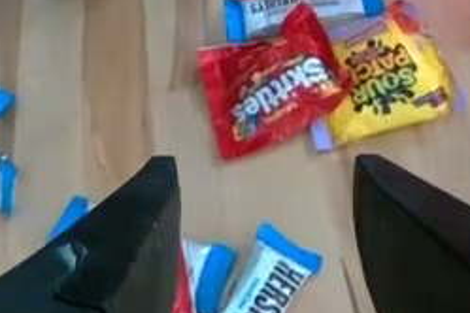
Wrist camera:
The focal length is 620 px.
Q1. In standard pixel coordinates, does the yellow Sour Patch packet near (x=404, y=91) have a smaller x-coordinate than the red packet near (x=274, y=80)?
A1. No

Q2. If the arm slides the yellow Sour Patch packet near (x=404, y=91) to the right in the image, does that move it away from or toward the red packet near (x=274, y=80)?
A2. Away from

